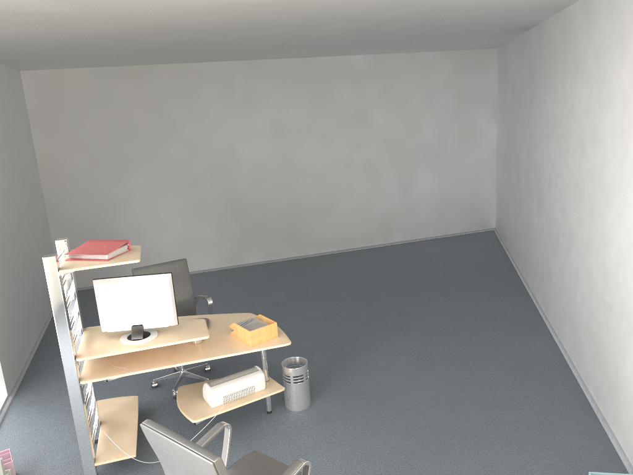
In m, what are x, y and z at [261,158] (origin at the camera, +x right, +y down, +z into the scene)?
(-0.81, -1.17, 8.11)

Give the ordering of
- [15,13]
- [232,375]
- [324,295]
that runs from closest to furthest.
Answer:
1. [15,13]
2. [232,375]
3. [324,295]

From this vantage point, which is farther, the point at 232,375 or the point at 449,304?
the point at 449,304

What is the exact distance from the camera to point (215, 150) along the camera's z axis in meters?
7.90

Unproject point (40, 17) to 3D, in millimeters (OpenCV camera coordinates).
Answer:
(-1753, -1396, 3482)

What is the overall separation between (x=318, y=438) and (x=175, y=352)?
120cm

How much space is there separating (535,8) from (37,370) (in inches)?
221

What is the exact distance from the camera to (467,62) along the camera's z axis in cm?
872

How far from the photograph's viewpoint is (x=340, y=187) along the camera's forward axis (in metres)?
8.56

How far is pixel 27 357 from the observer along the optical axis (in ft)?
18.3

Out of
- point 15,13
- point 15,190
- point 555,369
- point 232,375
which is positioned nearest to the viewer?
point 15,13

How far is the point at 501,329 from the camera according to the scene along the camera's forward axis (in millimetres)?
5539

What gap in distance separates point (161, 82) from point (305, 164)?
7.69 ft

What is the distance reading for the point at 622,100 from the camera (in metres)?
3.44

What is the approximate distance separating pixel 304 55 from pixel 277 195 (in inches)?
81.1

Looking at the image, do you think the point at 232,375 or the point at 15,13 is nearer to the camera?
the point at 15,13

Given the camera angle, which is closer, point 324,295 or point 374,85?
point 324,295

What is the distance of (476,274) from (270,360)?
3328 millimetres

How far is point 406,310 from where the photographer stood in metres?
6.20

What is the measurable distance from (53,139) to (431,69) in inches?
221

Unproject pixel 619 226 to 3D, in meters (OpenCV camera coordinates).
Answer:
(1.96, -0.07, 3.55)

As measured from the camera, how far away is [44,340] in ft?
19.9

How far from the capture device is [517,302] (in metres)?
6.23
